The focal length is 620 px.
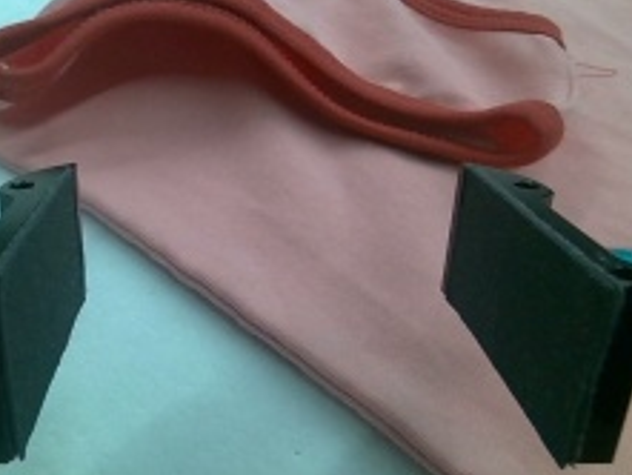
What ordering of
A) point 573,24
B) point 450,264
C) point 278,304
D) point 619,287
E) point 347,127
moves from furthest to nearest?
point 573,24, point 347,127, point 278,304, point 450,264, point 619,287

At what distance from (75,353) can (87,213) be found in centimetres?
3.5

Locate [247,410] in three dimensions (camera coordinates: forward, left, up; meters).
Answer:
(0.120, 0.013, -0.033)

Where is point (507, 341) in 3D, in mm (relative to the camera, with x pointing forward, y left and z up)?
(95, -27, -15)

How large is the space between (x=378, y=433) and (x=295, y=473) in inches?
0.72

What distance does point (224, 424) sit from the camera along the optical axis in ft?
0.384

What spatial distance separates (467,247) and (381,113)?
0.064 metres

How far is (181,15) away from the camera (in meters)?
0.140

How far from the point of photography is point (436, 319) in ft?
0.457

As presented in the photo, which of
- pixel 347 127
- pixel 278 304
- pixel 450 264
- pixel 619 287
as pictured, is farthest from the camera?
pixel 347 127

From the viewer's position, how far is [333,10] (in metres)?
0.187

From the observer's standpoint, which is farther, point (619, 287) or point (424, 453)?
point (424, 453)

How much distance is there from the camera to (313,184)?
0.154 m

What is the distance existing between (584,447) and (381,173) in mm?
88

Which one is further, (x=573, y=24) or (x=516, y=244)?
(x=573, y=24)

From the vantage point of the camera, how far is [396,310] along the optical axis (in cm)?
13.8

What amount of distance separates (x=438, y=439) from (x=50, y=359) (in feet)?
0.245

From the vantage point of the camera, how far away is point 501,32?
0.606 ft

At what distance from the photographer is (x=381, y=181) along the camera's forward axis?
15.7 cm

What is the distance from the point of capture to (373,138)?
0.162 metres

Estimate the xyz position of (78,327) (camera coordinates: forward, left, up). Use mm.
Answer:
(121, 48, -18)

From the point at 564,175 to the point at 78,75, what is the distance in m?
0.129
